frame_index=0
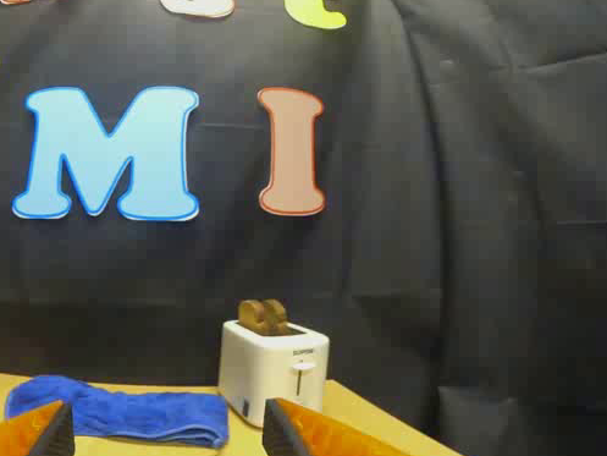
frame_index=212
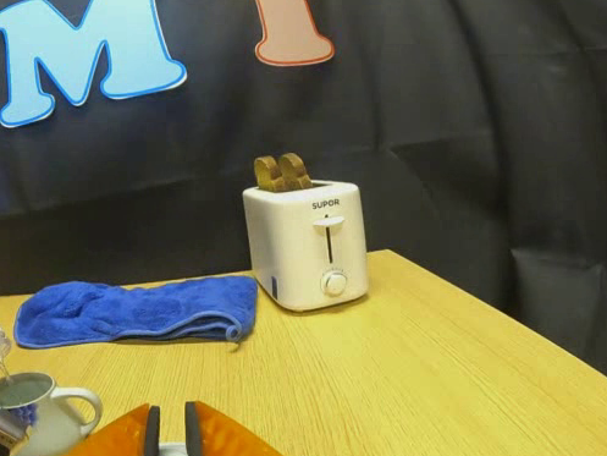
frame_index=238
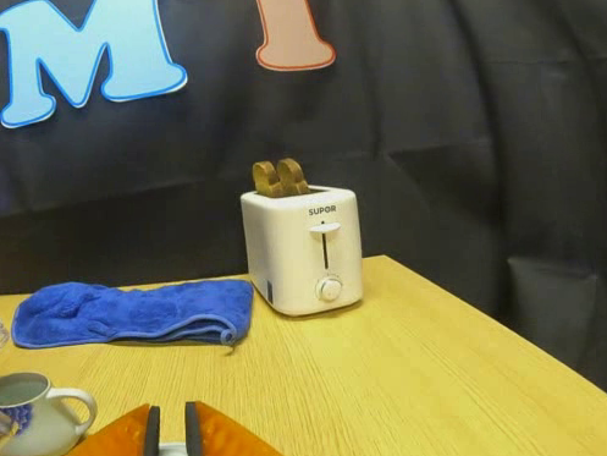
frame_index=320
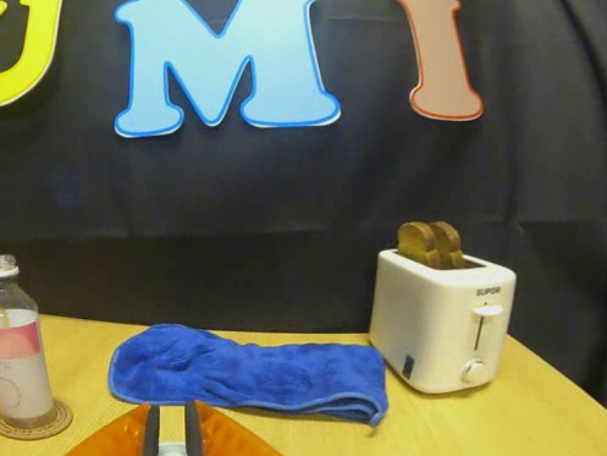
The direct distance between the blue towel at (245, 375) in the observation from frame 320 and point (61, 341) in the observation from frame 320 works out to 0.32 metres.
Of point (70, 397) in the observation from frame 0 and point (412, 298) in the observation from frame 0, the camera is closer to point (70, 397) in the observation from frame 0.
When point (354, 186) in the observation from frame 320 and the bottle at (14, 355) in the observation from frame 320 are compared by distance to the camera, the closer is the bottle at (14, 355) in the observation from frame 320.
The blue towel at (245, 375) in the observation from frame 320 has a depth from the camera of 0.42 metres.
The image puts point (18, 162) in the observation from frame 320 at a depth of 0.54 metres.
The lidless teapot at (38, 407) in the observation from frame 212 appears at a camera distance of 0.18 metres.
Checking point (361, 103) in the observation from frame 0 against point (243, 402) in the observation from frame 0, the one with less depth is point (243, 402) in the observation from frame 0.
